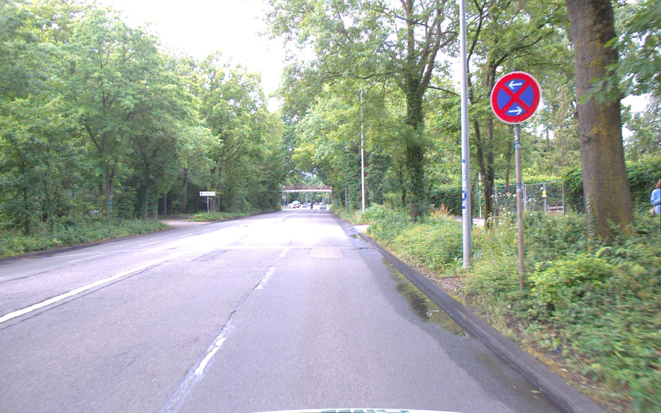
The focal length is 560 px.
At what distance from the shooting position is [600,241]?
682 cm

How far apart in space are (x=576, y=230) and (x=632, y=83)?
2.52 metres

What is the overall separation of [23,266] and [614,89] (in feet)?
50.3

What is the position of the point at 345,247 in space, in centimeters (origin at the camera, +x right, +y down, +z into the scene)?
(34, 145, 1899)

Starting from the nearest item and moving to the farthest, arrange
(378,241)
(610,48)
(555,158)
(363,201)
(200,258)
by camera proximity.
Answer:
(610,48)
(200,258)
(378,241)
(555,158)
(363,201)

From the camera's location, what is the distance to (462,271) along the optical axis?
333 inches

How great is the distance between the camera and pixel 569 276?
6109mm

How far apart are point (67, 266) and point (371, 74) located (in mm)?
11137

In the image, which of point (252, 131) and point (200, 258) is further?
point (252, 131)

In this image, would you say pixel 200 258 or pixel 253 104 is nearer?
pixel 200 258

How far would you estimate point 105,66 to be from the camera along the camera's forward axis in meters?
26.7

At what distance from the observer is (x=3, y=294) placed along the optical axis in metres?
9.31

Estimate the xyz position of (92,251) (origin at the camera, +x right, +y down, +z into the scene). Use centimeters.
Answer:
(-878, 165, 2003)

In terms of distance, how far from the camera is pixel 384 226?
2109 cm

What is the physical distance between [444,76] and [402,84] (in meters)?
3.75

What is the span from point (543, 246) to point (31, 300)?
7.36m

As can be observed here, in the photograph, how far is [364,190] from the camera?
4345cm

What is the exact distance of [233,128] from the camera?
181ft

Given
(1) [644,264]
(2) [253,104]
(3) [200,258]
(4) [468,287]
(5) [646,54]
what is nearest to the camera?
(1) [644,264]

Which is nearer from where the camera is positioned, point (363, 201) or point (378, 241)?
point (378, 241)

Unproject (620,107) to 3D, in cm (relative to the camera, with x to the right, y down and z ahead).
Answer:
(349, -112, 682)

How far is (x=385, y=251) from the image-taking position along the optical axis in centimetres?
1674

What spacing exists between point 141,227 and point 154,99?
7214 millimetres
